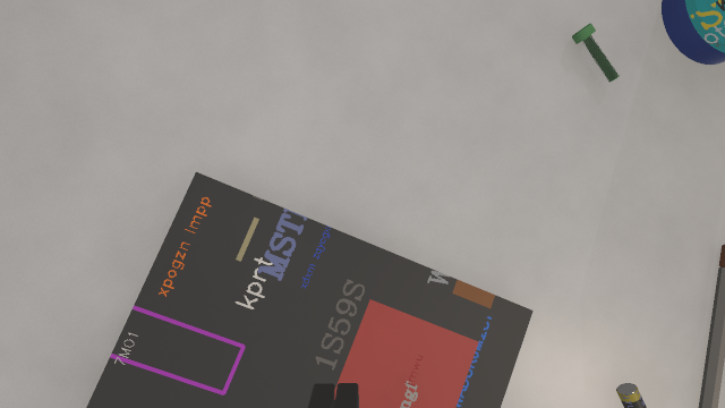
1. whats closer to the camera the book at (301, 319) or the bolt at (595, 51)
Tell me briefly.
The book sits closer.
2. What's the 3D distance the pencil at (715, 343) to the spot at (557, 407)? Measure in metres. Tell me briefly.
Roughly 0.103 m in a straight line.
3. The bolt at (595, 51) from the book at (301, 319), distance? Measure in metres. Tell me briefly.
That's roughly 0.218 m.
4. Give the depth of the spot at (488, 184) relative to the camera. Measure in metres. Tell me briefly.
That's 0.220 m.
5. Next, the distance between the spot at (504, 246) and the spot at (394, 311). Measure in metres. Tell me briefly.
I'd say 0.073 m.
6. Where along the depth axis is the pencil at (715, 343), counting from the camera? Measure in metres. Tell me briefly.
The depth is 0.233 m.
